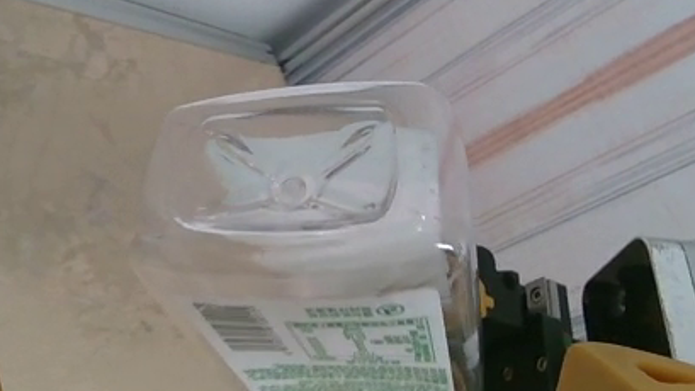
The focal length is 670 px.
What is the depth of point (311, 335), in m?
0.140
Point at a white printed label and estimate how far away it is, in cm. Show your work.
Position in the image: (333, 366)
Edges: (237, 374), (449, 363)
Size in the image = sqrt((449 - 237)**2 + (374 - 363)**2) = 212 px
Physical size ~ 5.2 cm
Depth = focal length * physical size / size in the image = 670 * 5.2 / 212 = 16.4 cm
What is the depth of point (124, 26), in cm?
73.0
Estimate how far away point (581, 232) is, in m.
0.746
